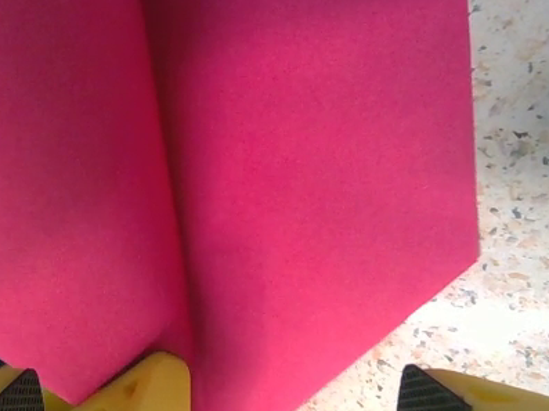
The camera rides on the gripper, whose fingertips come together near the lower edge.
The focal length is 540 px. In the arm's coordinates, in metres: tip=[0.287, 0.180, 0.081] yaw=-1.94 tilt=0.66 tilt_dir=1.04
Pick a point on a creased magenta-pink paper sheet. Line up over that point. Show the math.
Creased magenta-pink paper sheet: at (309, 201)
Spot straight below the gripper: (379, 248)
Offset right in the picture ≈ -0.020 m
Offset up in the picture ≈ 0.010 m
Picture right, in the arm's axes = (cos(yaw), sin(yaw)) = (cos(-1.94), sin(-1.94)) = (-0.361, -0.933)
Picture up, in the arm's axes = (-sin(yaw), cos(yaw)) = (0.933, -0.361)
Move = offset right · picture right + offset up · picture up = -0.020 · (-0.361, -0.933) + 0.010 · (0.933, -0.361) = (0.017, 0.015) m
Goal = tip + move = (0.287, 0.180) + (0.017, 0.015) = (0.304, 0.195) m
Distance to move = √(0.017² + 0.015²) = 0.023 m
Lined up before the move (within 0.02 m)? 0.023 ≥ 0.02, so no
